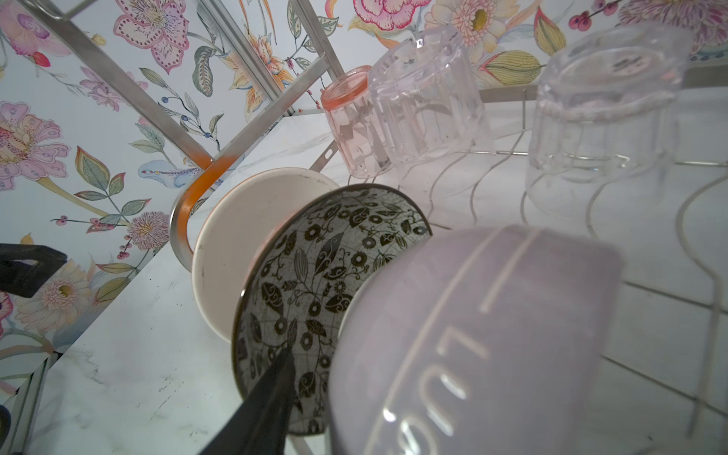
The point at (421,101) — depth, in inches? -> about 7.0 in
Find the distance between the point at (68,219) and the camera. [inches] -> about 20.2 in
Give me the depth of the point at (86,25). [inches] -> about 18.8 in
